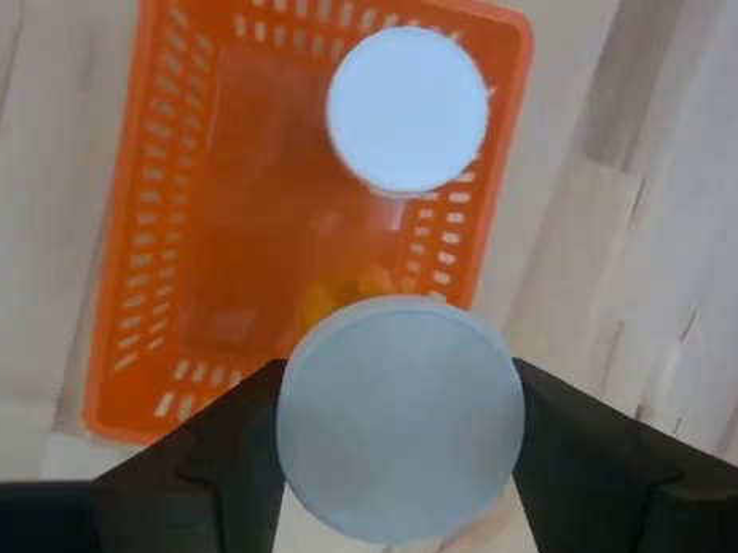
the white cap at 410,98_width: 4.4 centimetres
closest between the orange basket at 246,220 and the white cap at 410,98: the white cap
